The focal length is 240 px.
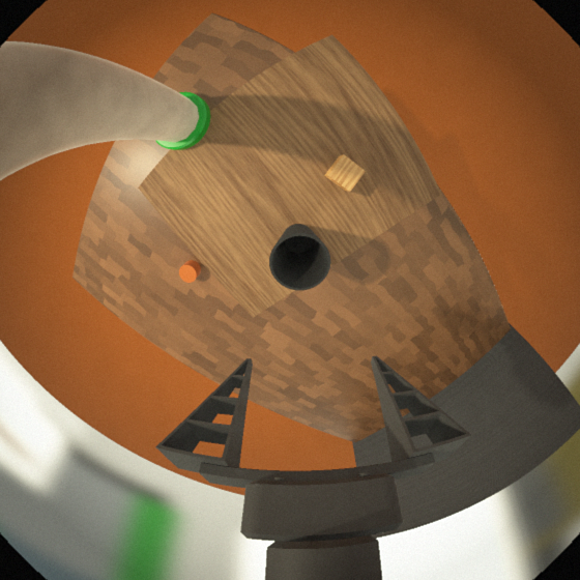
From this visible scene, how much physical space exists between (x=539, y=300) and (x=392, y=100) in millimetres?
1997

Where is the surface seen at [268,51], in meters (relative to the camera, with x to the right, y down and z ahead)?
(-0.030, -0.338, 0.209)

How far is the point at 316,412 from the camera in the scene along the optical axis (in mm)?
552

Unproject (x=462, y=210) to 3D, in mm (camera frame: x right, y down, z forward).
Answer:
(910, -418, 960)

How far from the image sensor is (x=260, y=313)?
408 mm

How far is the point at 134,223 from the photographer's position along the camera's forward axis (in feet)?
1.082

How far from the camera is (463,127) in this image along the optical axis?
75.1 centimetres

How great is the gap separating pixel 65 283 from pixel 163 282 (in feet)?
5.452

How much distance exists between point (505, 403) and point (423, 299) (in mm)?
367

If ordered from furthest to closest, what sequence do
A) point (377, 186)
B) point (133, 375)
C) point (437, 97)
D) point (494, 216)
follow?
point (133, 375), point (494, 216), point (437, 97), point (377, 186)

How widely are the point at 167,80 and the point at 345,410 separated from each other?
789 millimetres

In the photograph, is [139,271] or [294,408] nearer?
[139,271]

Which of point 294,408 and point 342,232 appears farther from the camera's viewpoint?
point 294,408

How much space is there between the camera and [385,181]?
0.983 feet

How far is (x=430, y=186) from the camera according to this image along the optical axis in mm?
297

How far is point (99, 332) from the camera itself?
1391 mm

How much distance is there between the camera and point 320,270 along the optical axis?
0.908 ft
